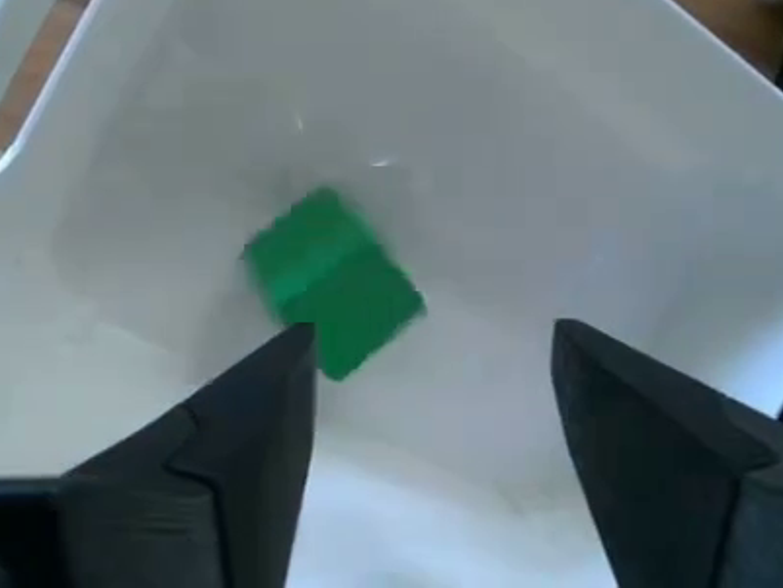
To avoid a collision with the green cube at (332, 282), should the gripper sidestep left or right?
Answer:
right
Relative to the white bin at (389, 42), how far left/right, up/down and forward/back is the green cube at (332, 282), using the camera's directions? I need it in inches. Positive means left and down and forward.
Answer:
0.6, 2.6, -0.7
